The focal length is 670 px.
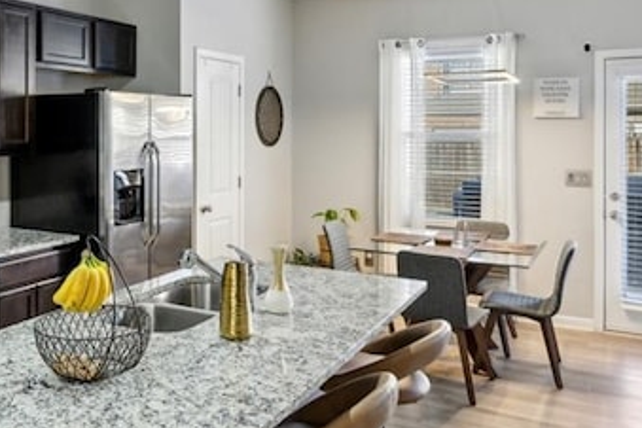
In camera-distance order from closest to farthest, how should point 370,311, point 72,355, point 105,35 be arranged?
point 72,355, point 370,311, point 105,35

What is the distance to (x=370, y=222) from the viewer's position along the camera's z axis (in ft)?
20.3

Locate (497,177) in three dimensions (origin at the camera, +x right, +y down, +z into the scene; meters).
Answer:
(1.40, -0.32, 5.66)

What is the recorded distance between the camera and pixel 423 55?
5855 millimetres

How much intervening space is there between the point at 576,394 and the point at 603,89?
2.37 metres

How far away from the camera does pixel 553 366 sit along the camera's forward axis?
171 inches

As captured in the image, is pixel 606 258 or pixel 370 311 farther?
pixel 606 258

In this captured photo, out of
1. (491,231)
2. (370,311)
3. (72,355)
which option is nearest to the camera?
(72,355)

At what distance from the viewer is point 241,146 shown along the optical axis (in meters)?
5.45

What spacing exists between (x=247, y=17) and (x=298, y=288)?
3423 mm

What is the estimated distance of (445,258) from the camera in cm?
392

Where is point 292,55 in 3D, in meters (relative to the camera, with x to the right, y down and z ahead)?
(-0.28, -1.52, 6.31)

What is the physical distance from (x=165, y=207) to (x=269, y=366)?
8.50 feet

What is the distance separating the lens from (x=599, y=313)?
5576mm

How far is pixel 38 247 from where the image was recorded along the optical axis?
3.58m

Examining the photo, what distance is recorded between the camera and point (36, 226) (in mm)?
3993

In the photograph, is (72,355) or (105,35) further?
(105,35)

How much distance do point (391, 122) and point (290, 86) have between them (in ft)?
3.43

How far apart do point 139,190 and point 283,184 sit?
2.39 meters

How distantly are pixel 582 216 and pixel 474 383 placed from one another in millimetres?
1908

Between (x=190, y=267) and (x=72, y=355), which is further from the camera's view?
(x=190, y=267)

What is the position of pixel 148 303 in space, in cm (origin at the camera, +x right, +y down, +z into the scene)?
(-61, 32, 236)

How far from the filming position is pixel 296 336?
209 centimetres
